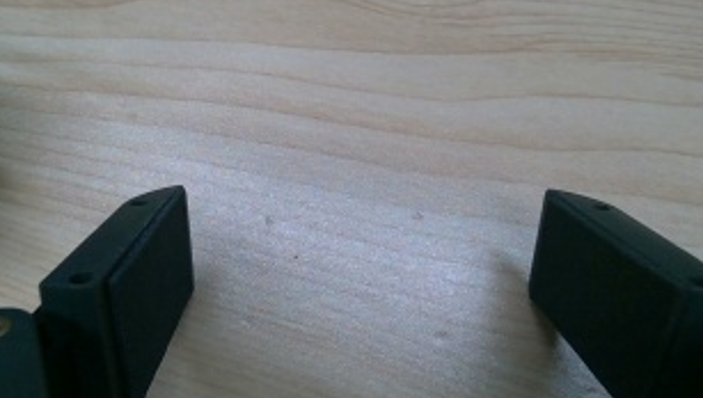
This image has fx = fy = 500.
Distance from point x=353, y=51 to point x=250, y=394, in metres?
0.091 metres.

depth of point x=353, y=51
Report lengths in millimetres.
136 millimetres.

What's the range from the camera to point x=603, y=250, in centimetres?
7.5 centimetres.

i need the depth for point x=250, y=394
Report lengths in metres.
0.093 metres.

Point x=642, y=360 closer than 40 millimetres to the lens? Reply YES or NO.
NO.

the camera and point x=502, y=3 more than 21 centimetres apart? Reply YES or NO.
NO.

